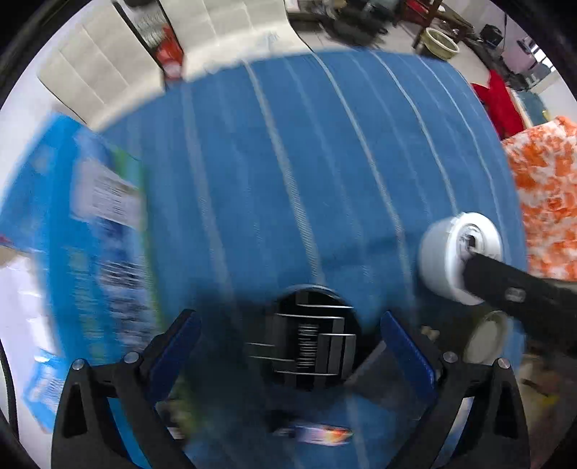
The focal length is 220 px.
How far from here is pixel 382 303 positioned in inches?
5.45

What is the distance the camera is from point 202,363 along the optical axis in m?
0.141

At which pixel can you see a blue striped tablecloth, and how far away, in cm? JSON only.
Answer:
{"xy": [325, 173], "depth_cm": 14.3}

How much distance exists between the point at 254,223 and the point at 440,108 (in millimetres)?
200

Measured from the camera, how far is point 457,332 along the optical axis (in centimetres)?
13.5

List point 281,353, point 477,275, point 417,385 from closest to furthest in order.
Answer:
point 417,385, point 477,275, point 281,353

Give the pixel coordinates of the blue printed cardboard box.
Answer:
(90, 231)

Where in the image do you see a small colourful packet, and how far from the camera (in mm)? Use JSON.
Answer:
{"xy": [317, 433], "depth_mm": 132}

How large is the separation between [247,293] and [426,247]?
12.7 centimetres

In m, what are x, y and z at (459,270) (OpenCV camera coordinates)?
(0.103, 0.015, 0.105)

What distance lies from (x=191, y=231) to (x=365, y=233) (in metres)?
0.120

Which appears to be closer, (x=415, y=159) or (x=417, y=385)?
(x=417, y=385)

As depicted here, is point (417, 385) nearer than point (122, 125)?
Yes

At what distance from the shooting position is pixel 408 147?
0.141 meters

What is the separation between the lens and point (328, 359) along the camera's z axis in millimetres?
135

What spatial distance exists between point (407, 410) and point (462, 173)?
211 mm

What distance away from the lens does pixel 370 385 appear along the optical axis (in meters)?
0.136

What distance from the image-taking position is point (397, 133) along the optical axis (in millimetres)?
142

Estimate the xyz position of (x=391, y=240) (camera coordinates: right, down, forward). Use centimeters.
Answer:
(6.9, -0.4, 14.0)

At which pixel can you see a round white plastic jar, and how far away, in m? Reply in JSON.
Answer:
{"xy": [451, 256], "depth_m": 0.108}

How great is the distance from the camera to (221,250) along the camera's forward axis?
0.472 feet
